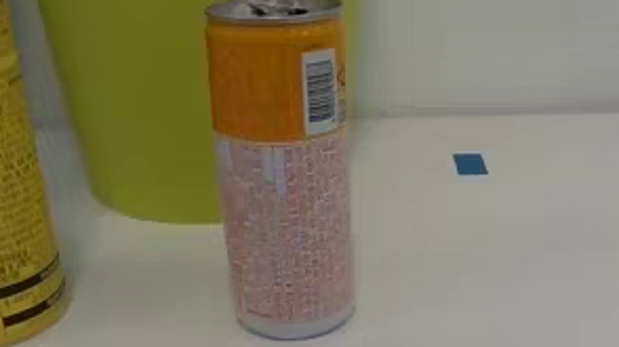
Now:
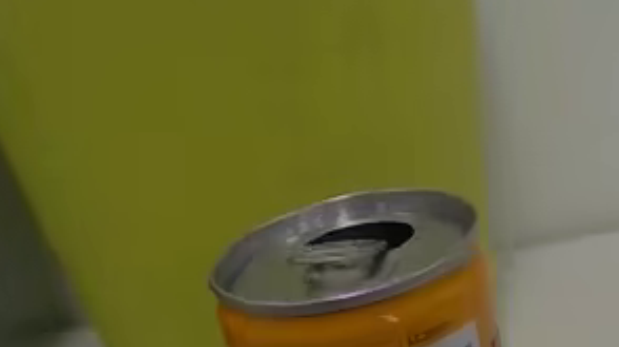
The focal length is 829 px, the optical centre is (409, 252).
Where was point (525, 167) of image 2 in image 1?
[386, 58]
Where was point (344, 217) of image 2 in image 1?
[273, 2]
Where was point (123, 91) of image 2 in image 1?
out of view
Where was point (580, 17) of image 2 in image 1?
out of view
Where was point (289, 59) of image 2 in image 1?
out of view
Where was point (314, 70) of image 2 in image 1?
out of view
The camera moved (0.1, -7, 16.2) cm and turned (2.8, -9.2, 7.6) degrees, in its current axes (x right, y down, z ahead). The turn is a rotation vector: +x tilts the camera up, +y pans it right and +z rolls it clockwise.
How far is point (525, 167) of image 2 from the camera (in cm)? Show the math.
Same point in image 1: (386, 58)
Lens distortion: small
With the camera's turn undone = (386, 58) rotated by (-2.8, 9.2, -7.6) degrees = (496, 95)
Shift in y = 95 - 167 = -72 px
Pixels from centre = 95 - 252 = -157 px
Depth = (focal length · move down - pixels from centre · move ahead) / shift = (829 · (-7) - (-157) · 16.2) / (-72) = (-5803 - (-2543.4)) / (-72) = -3259.6 / (-72) = 45.3 cm
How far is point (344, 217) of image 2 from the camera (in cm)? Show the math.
Same point in image 1: (273, 2)
Lens distortion: small
With the camera's turn undone = (273, 2) rotated by (-2.8, 9.2, -7.6) degrees = (380, 60)
Shift in y = 60 - 217 = -157 px
Pixels from centre = 60 - 252 = -192 px
Depth = (focal length · move down - pixels from centre · move ahead) / shift = (829 · (-7) - (-192) · 16.2) / (-157) = (-5803 - (-3110.4)) / (-157) = -2692.6 / (-157) = 17.2 cm
